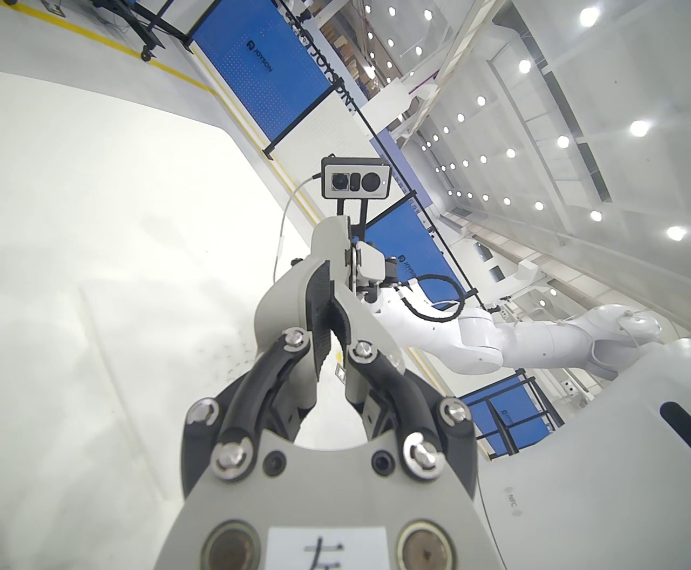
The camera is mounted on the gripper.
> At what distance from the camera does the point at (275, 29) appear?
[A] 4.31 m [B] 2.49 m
B
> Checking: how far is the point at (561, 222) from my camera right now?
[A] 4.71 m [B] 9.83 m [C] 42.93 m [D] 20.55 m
A
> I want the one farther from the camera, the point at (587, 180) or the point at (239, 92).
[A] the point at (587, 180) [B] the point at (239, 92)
A
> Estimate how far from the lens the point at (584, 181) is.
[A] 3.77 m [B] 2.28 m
A
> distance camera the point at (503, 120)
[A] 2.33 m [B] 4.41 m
B
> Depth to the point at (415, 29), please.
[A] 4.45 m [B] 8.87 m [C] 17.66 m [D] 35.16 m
A
